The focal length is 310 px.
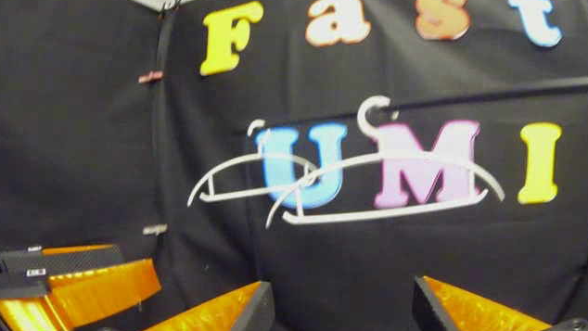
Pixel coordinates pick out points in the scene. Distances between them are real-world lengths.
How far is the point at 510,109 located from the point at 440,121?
10.20 inches

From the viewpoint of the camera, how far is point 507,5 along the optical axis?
2.342ft

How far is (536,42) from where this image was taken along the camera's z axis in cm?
69.7

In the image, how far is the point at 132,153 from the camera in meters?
1.052

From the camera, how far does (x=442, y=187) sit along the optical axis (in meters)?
0.849

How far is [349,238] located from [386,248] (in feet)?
0.432

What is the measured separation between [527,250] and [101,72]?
5.802 ft

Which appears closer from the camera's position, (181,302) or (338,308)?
(338,308)

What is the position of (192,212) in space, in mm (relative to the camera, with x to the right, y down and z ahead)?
(-411, 216, 1134)

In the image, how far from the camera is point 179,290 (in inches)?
46.01

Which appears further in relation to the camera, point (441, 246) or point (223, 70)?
point (223, 70)

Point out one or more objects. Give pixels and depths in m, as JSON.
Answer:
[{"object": "black rail", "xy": [539, 86], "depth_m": 0.210}]

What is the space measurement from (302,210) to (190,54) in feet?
2.704

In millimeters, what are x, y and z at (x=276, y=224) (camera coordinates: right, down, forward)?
(-64, 239, 1040)

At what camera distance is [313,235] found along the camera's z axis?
1001 millimetres

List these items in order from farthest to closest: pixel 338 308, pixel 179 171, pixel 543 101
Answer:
pixel 179 171, pixel 338 308, pixel 543 101

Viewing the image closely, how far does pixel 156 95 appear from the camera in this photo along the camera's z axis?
3.676ft

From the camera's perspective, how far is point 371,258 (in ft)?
3.092
